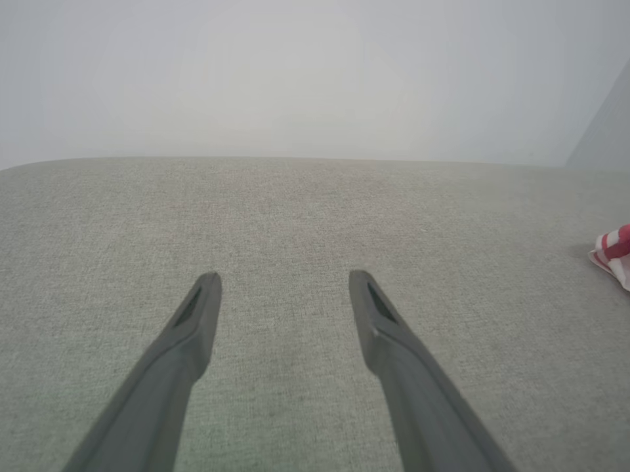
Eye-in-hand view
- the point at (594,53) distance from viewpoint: 0.589 metres
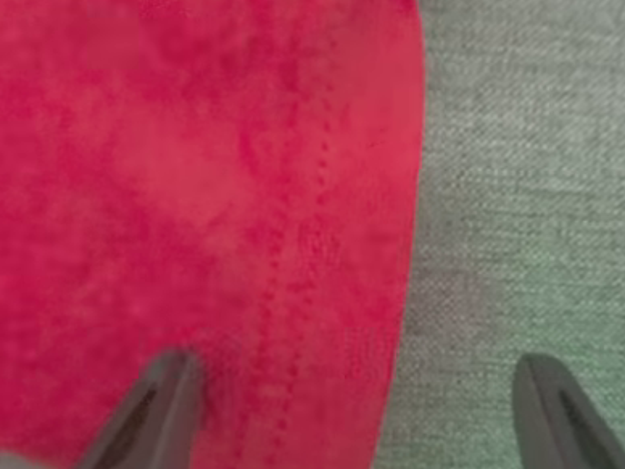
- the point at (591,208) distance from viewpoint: 0.120 metres
